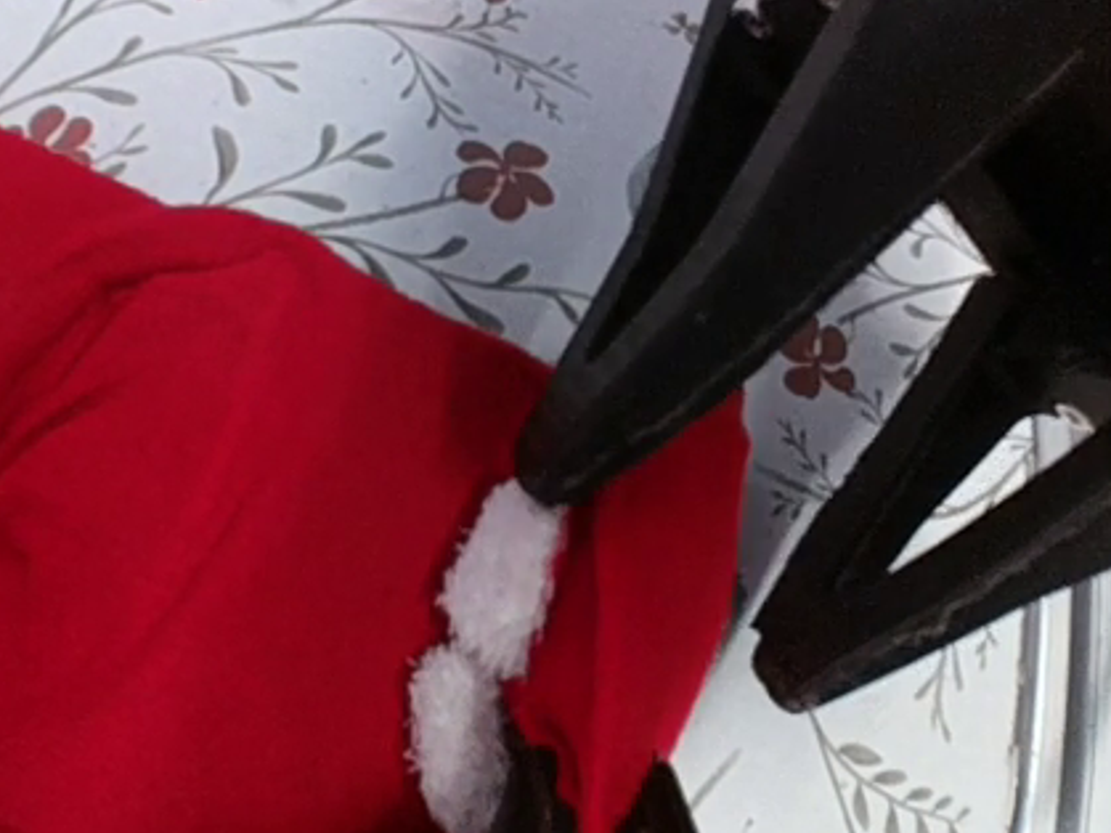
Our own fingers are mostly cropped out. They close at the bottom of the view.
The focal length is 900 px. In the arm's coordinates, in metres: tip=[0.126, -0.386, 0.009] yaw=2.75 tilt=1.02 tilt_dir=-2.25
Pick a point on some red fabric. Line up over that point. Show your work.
Red fabric: pixel (117, 478)
Spot straight below the gripper: (552, 799)
Error right in the picture: about -0.057 m
Error up in the picture: about 0.031 m
Picture right, in the arm's axes = (cos(yaw), sin(yaw)) = (cos(2.75), sin(2.75)) = (-0.924, 0.382)
Picture up, in the arm's axes = (-sin(yaw), cos(yaw)) = (-0.382, -0.924)
Move = error right * picture right + error up * picture up = -0.057 * (-0.924, 0.382) + 0.031 * (-0.382, -0.924) = (0.041, -0.050) m
New position = tip + move = (0.126, -0.386) + (0.041, -0.050) = (0.167, -0.436) m
Length of the move = sqrt(0.041^2 + (-0.050)^2) = 0.065 m
Lined up before moving (within 0.02 m)? 0.065 >= 0.02, so no
